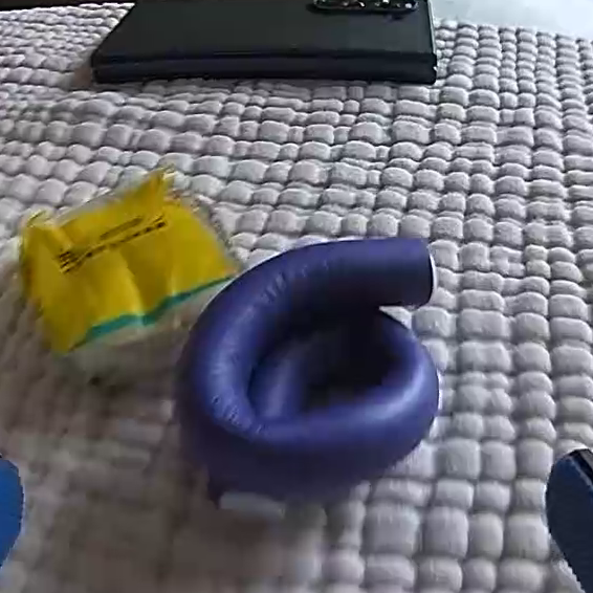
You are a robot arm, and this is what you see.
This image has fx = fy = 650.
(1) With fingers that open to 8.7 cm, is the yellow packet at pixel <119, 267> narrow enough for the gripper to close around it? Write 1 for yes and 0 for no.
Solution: 1
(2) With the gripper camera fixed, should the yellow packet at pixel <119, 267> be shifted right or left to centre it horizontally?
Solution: right
